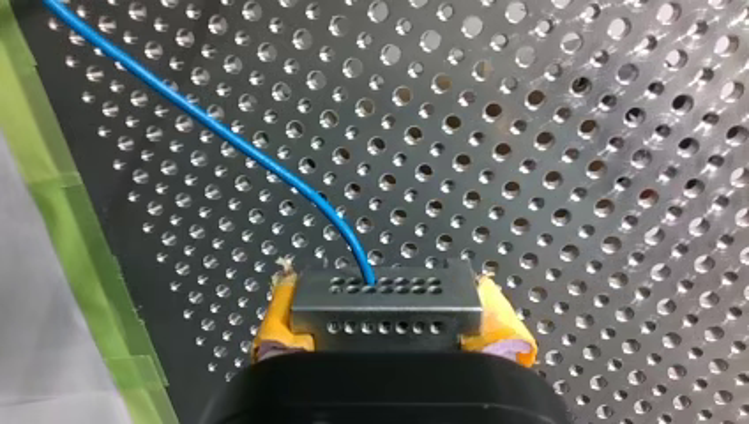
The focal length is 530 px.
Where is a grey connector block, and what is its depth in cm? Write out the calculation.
Location: (408, 313)
Endpoints: (293, 316), (479, 302)
Apparent size = sqrt((479 - 293)^2 + (316 - 302)^2) = 187 px
True size: about 4.0 cm
Depth = focal length * true size / apparent size = 530 * 4.0 / 187 = 11.3 cm
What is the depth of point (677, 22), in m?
0.229
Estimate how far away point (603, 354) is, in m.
0.290
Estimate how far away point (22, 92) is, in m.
0.307
